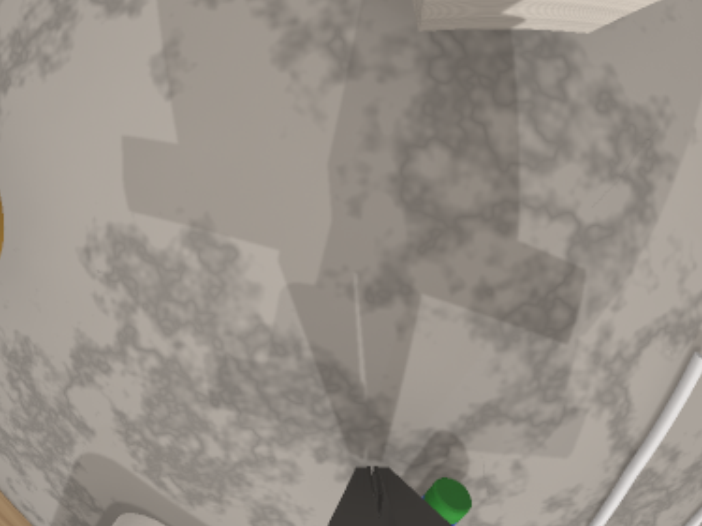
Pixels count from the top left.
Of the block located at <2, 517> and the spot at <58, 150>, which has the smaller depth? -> the spot at <58, 150>
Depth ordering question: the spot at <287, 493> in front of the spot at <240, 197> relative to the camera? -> no
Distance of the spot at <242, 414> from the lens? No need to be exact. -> approx. 5 inches
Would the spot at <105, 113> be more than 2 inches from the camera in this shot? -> yes
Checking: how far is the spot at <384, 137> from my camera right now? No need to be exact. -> approx. 4 inches
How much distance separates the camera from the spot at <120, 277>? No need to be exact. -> approx. 5 inches
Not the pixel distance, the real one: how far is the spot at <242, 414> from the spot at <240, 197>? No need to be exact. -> approx. 3 inches
